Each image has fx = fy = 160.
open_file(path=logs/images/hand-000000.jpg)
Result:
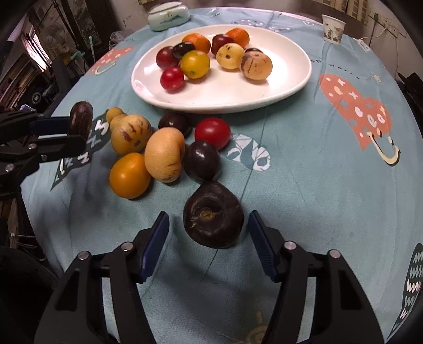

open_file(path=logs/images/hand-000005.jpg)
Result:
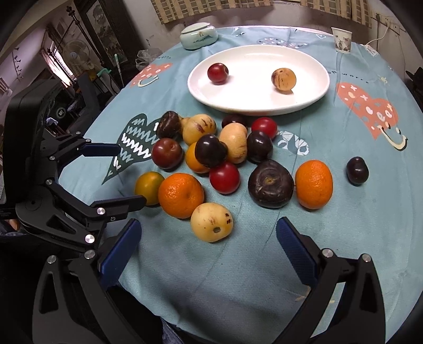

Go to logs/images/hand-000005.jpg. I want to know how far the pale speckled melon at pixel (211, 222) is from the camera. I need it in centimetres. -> 13.2
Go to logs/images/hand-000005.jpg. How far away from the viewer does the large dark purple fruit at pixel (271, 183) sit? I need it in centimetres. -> 14.3
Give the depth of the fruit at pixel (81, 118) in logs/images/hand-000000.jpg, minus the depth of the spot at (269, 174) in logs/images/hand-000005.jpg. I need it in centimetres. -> -5.3
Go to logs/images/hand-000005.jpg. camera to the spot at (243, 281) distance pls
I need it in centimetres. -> 12.2
